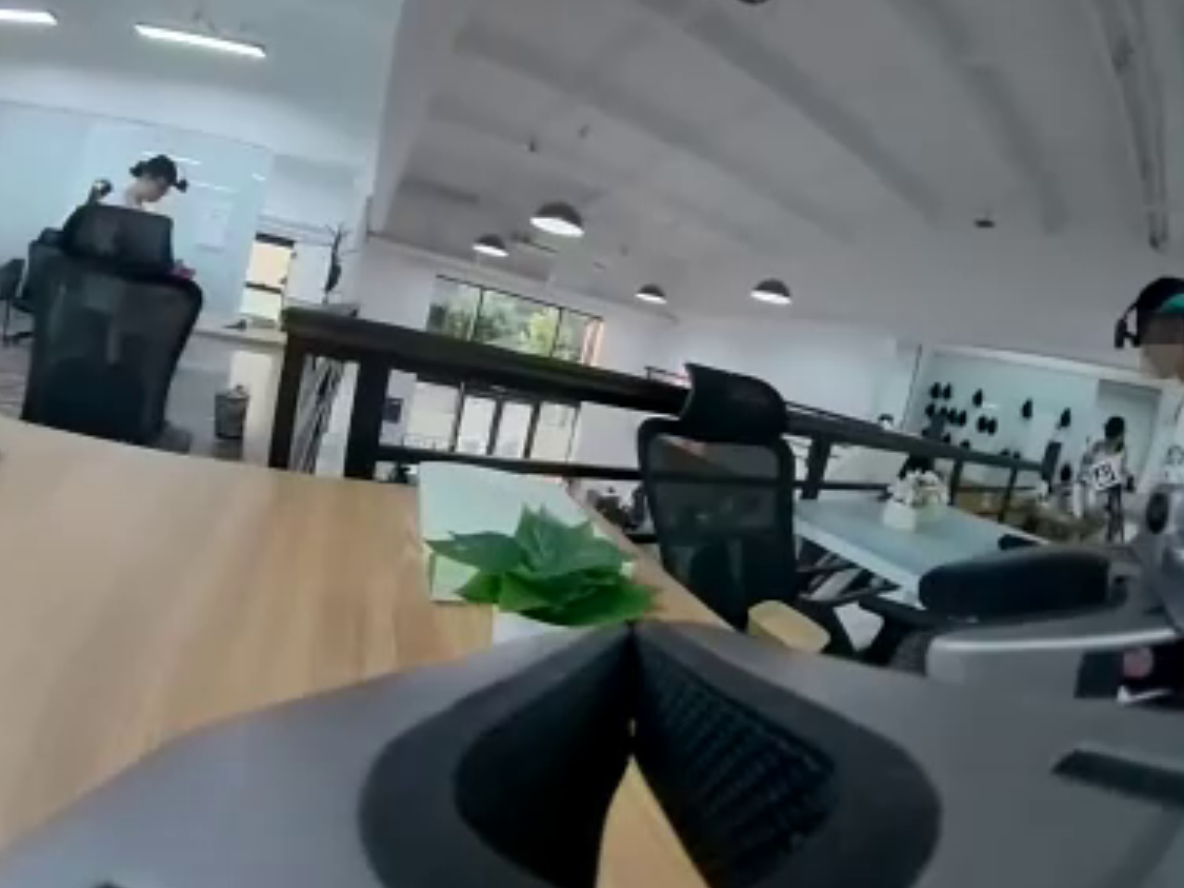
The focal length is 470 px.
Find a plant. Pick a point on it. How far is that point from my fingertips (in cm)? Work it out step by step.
Where the fingertips would meet: at (651, 606), depth ≈ 11.0 cm
Plant: at (550, 570), depth ≈ 33.9 cm
Forward = object depth - fingertip depth = 33.9 - 11.0 = 22.9 cm
Right of the fingertips ≈ -5.8 cm
Down from the fingertips ≈ 8.2 cm
Total distance = sqrt(forward^2 + right^2 + down^2) = sqrt(22.9^2 + (-5.8)^2 + 8.2^2) = 25.0 cm
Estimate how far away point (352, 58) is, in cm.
395.3
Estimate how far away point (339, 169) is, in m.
4.512
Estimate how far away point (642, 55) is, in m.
3.571
